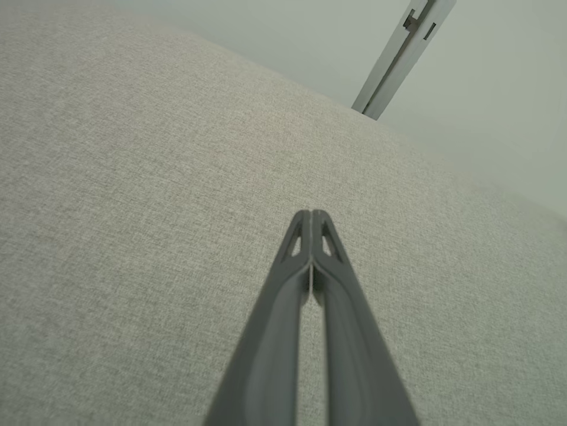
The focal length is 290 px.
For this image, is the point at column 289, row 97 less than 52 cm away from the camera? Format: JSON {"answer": true}
